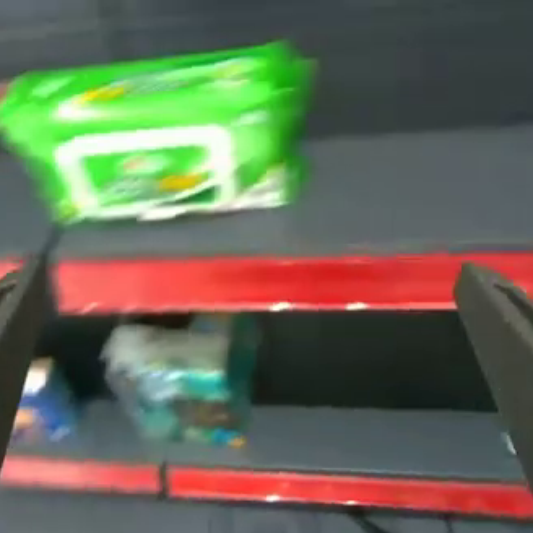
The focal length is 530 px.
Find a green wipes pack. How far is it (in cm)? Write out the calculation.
Pixel: (155, 138)
Opposite edges: (21, 156), (299, 121)
Size in pixels = sqrt((299 - 21)^2 + (156 - 121)^2) = 280 px
Physical size: about 19.2 cm
Depth = focal length * physical size / size in pixels = 530 * 19.2 / 280 = 36.3 cm
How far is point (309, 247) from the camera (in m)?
0.37
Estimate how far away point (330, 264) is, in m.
0.36
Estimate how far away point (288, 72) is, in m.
0.33
